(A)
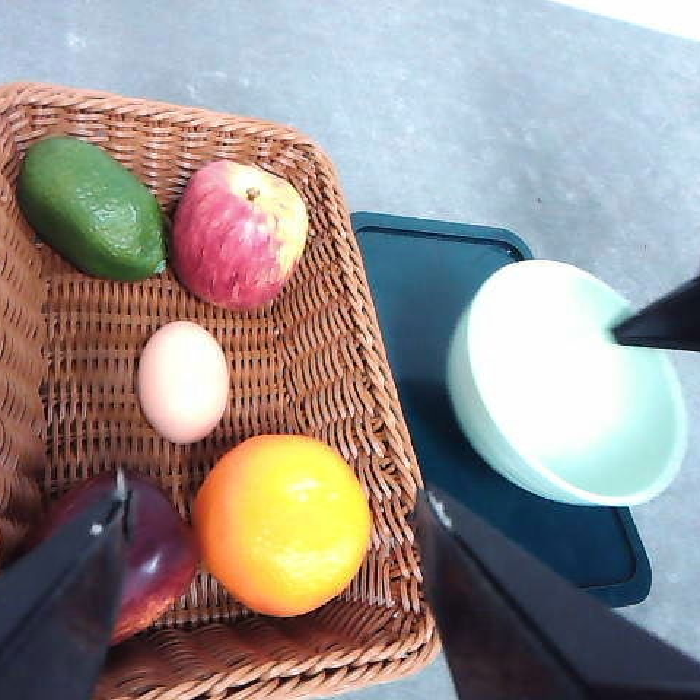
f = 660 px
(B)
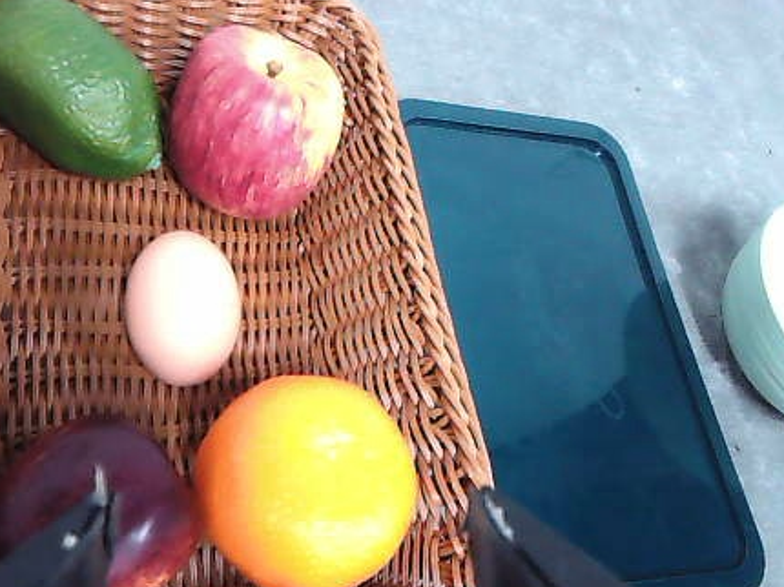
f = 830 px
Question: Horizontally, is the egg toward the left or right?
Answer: Left.

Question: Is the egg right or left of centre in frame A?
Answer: Left.

